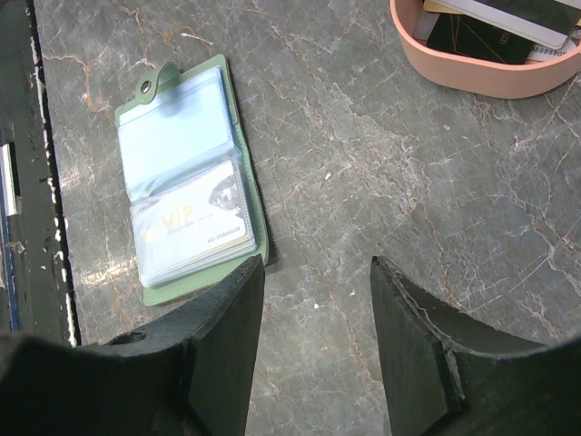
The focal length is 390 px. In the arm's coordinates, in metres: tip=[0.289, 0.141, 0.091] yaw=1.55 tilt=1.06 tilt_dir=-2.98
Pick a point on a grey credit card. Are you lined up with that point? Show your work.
Grey credit card: pixel (539, 20)
Spot straight below the gripper: (363, 268)
Error right in the picture ≈ 0.097 m
Error up in the picture ≈ 0.124 m
Picture right, in the arm's axes = (cos(yaw), sin(yaw)) = (cos(1.55), sin(1.55)) = (0.021, 1.000)
Picture up, in the arm's axes = (-sin(yaw), cos(yaw)) = (-1.000, 0.021)
Move = error right × picture right + error up × picture up = 0.097 × (0.021, 1.000) + 0.124 × (-1.000, 0.021) = (-0.122, 0.100) m
Target = tip + move = (0.289, 0.141) + (-0.122, 0.100) = (0.167, 0.241) m
Distance to move = √((-0.122)² + 0.100²) = 0.158 m
Lined up (within 0.02 m)? 0.158 ≥ 0.02, so no
